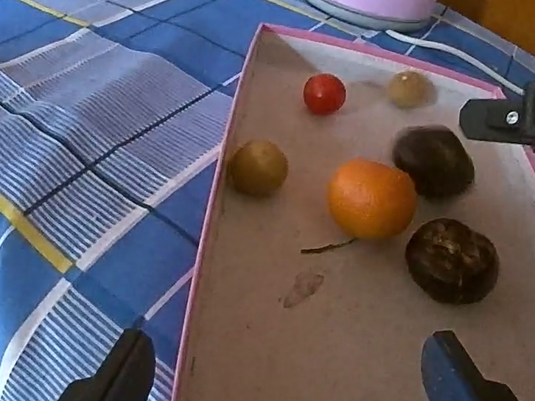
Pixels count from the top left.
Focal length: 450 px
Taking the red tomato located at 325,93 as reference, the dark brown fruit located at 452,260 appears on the right side in the photo.
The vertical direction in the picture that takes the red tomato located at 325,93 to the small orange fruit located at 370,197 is down.
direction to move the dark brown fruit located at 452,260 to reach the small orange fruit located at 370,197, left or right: left
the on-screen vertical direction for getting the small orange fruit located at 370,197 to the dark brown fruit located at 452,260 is down
